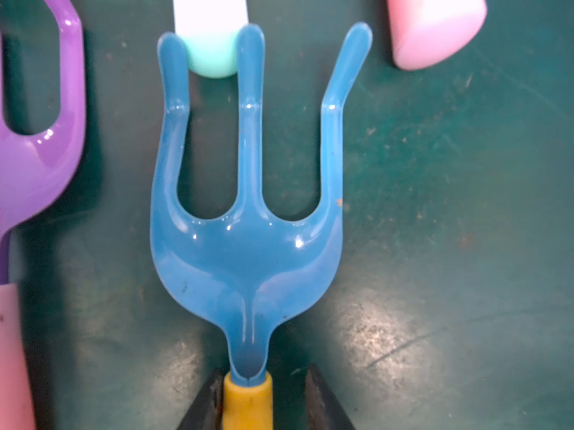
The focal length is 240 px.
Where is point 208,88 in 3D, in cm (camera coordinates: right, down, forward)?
(-3.2, -4.8, 9.7)

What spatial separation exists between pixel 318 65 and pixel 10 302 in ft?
0.475

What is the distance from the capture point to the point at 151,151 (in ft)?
0.308

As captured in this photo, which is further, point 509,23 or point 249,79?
point 509,23

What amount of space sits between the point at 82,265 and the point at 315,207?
0.317ft

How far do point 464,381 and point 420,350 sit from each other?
22mm

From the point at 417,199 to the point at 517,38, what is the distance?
0.241ft

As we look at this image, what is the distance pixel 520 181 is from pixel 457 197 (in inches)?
1.04

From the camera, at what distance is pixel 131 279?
0.090 m

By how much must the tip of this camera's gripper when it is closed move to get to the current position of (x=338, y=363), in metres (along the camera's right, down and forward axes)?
(0.029, 0.001, 0.004)

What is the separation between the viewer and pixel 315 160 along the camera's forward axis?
0.328 feet

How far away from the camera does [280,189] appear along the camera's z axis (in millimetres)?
98

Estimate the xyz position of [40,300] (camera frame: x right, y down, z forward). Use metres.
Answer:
(-0.100, 0.032, 0.087)

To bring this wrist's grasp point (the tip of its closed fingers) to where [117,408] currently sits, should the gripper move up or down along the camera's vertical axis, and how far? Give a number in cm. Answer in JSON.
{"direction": "down", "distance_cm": 1.8}

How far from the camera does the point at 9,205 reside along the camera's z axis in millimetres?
81

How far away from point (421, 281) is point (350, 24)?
0.334ft

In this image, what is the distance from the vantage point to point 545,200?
0.108m

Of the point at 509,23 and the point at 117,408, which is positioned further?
the point at 509,23

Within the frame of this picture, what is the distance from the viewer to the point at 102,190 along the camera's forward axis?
91mm

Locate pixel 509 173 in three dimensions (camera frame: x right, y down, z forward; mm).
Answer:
(90, -16, 108)

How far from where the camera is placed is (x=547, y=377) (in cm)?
10.5

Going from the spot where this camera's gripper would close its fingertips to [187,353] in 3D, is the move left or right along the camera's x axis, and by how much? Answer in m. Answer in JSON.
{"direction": "left", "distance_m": 0.031}

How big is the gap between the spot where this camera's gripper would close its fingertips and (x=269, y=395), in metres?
0.016

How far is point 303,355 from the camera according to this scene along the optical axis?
3.72 inches
